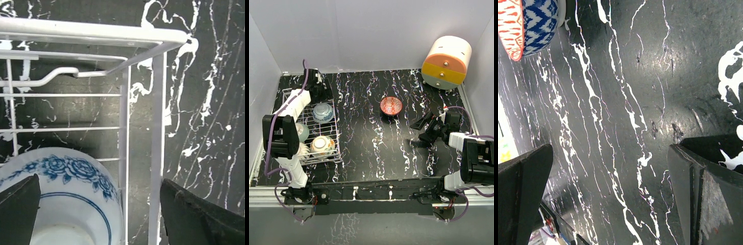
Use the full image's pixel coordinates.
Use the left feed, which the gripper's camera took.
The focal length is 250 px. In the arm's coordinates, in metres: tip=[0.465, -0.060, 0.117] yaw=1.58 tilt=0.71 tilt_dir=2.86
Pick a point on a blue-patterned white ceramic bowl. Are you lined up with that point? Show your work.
Blue-patterned white ceramic bowl: at (62, 230)
Going straight down, the gripper lands at: (92, 173)
Error right in the picture ≈ -0.022 m
Error up in the picture ≈ -0.030 m
Picture right, in the arm's axes = (cos(yaw), sin(yaw)) = (cos(1.58), sin(1.58)) = (-0.009, 1.000)
Picture up, in the arm's axes = (-sin(yaw), cos(yaw)) = (-1.000, -0.009)
Move = error right * picture right + error up * picture up = -0.022 * (-0.009, 1.000) + (-0.030) * (-1.000, -0.009) = (0.030, -0.022) m
Goal = tip + move = (0.465, -0.060) + (0.030, -0.022) = (0.495, -0.082) m
Distance to move = sqrt(0.030^2 + (-0.022)^2) = 0.037 m
Lined up (within 0.02 m)? 0.037 >= 0.02, so no
